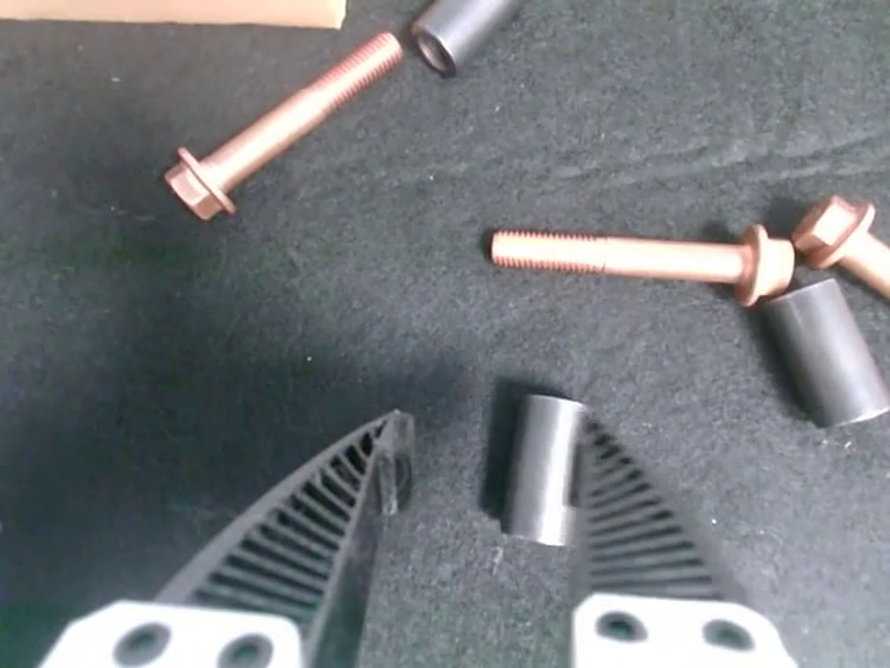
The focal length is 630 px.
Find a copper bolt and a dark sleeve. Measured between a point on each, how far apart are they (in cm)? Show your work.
Copper bolt: at (632, 253), depth ~ 17.0 cm
Dark sleeve: at (541, 466), depth ~ 15.6 cm
Offset across the image ~ 6.0 cm
Depth offset = 17.0 - 15.6 = 1.4 cm
Straight-line distance = sqrt(offset across the image**2 + depth offset**2) = sqrt(6.0**2 + 1.4**2) = 6.2 cm
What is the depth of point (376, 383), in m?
0.17
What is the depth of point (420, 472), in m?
0.17
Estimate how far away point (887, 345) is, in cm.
17.2
